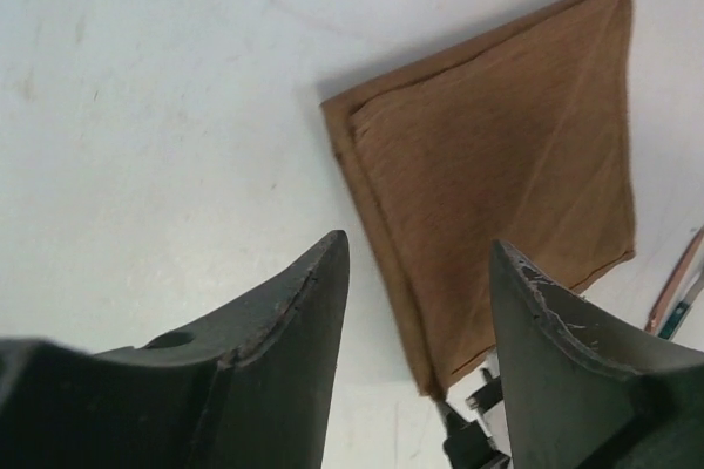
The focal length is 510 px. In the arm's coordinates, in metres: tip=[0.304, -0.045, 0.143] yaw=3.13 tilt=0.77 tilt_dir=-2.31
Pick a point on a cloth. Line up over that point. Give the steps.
Cloth: pixel (480, 135)
Going straight down, the gripper lands at: (274, 151)
Error right in the image ≈ 0.130 m
Error up in the image ≈ -0.006 m (measured parallel to the ground, though from here the point appears above the landing spot)
Image right, in the arm's axes = (cos(yaw), sin(yaw)) = (cos(3.13), sin(3.13)) = (-1.000, 0.012)
Image up, in the arm's axes = (-sin(yaw), cos(yaw)) = (-0.012, -1.000)
Move = error right * image right + error up * image up = 0.130 * (-1.000, 0.012) + (-0.006) * (-0.012, -1.000) = (-0.130, 0.008) m
Goal = tip + move = (0.304, -0.045) + (-0.130, 0.008) = (0.174, -0.037) m
Length of the move = sqrt((-0.130)^2 + 0.008^2) = 0.130 m
Already lined up (within 0.02 m)? 0.130 >= 0.02, so no
